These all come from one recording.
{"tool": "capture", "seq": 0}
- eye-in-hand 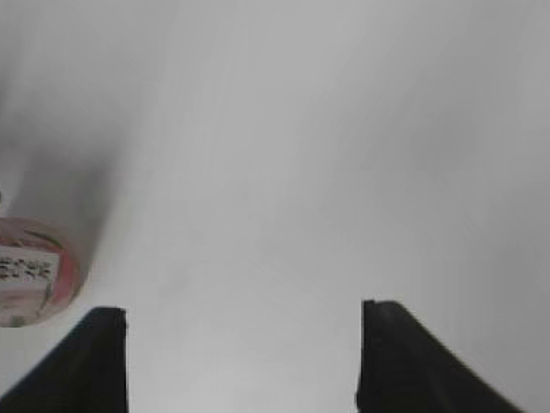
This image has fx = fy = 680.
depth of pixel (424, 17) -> 43.3 centimetres.
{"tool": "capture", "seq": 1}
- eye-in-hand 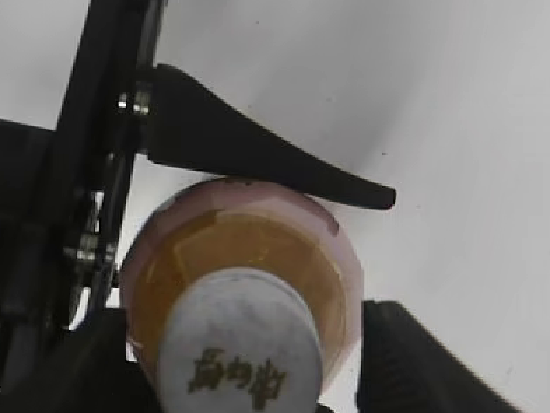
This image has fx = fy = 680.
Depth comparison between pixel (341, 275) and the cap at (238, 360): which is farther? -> Pixel (341, 275).
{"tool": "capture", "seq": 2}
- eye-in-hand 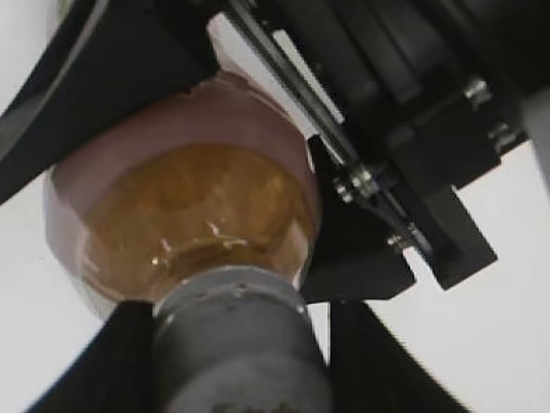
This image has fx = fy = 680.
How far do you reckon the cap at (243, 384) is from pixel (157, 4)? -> 6.7 centimetres.
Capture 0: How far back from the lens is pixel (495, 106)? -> 42.4 centimetres.
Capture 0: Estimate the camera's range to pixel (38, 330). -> 43.4 centimetres.
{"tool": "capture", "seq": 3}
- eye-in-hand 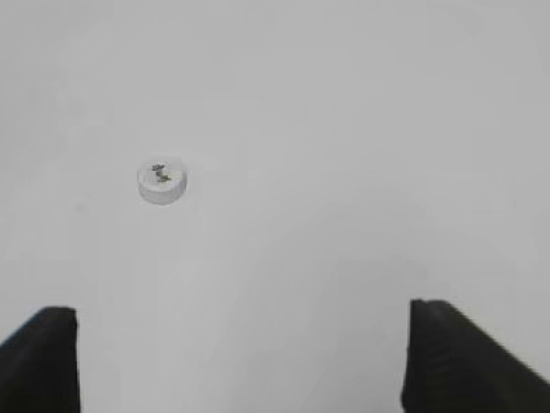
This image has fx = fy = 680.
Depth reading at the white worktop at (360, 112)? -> 48.3 centimetres.
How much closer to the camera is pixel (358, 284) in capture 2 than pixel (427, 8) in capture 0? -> 25.6 centimetres.
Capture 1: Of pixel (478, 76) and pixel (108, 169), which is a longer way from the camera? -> Pixel (478, 76).
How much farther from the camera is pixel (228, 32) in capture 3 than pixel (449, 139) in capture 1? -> 19.6 centimetres.
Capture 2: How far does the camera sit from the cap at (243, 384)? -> 10.3 centimetres.
